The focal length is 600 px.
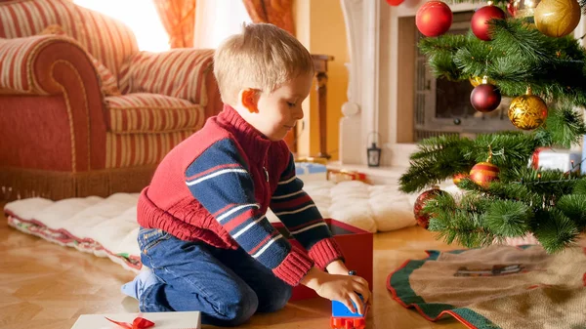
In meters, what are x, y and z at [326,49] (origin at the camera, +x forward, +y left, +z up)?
(3.97, -0.22, 0.76)

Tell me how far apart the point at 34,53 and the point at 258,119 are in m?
1.48

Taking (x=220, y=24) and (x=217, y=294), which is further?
(x=220, y=24)

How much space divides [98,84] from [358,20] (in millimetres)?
1559

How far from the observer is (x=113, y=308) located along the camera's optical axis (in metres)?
1.37

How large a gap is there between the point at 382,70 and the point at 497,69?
217 centimetres

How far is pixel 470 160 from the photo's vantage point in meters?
1.53

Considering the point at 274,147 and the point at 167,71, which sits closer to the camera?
the point at 274,147

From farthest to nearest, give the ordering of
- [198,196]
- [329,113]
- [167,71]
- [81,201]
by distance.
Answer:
[329,113] > [167,71] > [81,201] > [198,196]

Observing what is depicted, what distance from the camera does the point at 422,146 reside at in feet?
5.19

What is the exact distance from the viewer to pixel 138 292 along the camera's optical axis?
1.36 meters

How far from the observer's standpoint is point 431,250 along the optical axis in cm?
177

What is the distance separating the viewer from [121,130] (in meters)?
2.61

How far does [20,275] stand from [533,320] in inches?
50.1

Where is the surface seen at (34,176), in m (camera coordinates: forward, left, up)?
(2.60, 1.12, -0.05)

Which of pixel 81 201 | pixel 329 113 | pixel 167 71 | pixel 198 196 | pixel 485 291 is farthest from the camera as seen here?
pixel 329 113

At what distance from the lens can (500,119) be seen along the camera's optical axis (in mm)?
3123

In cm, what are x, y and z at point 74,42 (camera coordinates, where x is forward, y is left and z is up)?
(242, 88, 49)

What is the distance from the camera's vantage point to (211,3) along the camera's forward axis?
4223 mm

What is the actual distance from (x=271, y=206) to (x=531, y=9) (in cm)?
71

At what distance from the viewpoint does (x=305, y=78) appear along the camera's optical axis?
1185mm

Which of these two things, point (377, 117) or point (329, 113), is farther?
point (329, 113)

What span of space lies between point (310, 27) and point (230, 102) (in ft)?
9.15
